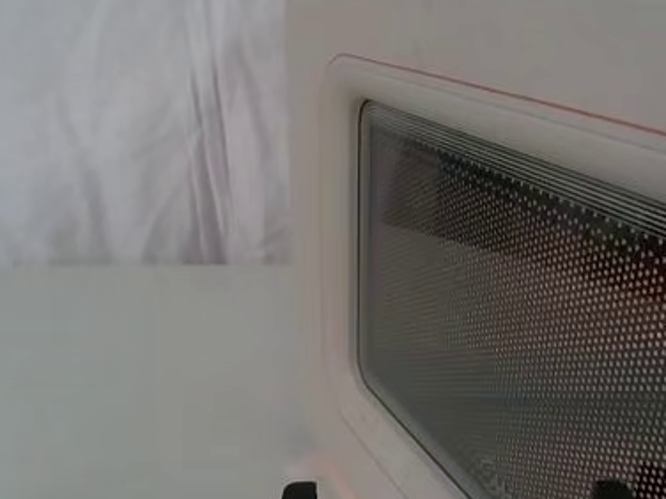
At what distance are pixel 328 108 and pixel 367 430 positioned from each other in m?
0.14

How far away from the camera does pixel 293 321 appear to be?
0.54 meters

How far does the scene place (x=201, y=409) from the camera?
43.7 centimetres

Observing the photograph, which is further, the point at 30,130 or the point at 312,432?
the point at 30,130

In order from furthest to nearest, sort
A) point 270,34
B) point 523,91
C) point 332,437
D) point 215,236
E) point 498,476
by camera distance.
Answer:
point 215,236 > point 270,34 > point 332,437 > point 498,476 > point 523,91

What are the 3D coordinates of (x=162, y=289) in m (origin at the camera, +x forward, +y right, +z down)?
(0.605, -0.141, 0.034)

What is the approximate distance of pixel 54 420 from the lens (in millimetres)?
434

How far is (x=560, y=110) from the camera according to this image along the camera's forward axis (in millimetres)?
173

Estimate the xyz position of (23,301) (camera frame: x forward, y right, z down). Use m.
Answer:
(0.584, -0.243, 0.042)

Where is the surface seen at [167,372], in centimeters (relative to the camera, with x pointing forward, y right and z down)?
(47.9, -10.9, 8.2)

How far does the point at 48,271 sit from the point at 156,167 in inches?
5.32

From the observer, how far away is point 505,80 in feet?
0.61

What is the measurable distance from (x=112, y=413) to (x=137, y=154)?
0.31 m

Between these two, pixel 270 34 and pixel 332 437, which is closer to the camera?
pixel 332 437

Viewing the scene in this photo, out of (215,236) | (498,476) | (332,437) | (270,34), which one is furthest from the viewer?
(215,236)

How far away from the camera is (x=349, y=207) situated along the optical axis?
11.68 inches

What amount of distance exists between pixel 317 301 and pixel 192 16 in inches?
15.66

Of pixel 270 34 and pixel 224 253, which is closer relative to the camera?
pixel 270 34

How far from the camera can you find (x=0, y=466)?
396 millimetres

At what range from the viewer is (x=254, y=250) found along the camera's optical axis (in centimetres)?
71.4

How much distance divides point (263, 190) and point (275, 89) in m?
0.10

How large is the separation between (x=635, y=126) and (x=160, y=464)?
32.1cm

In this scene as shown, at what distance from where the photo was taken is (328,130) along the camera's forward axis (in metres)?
0.29
